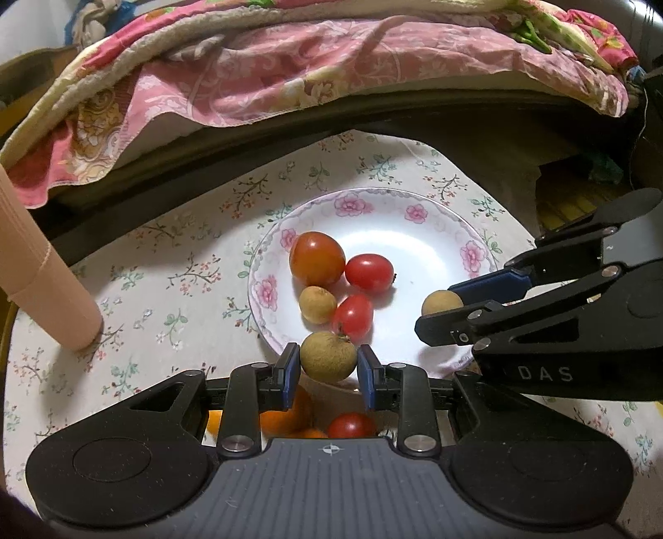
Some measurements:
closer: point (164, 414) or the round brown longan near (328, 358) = point (164, 414)
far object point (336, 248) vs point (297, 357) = point (336, 248)
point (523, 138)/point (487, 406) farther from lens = point (523, 138)
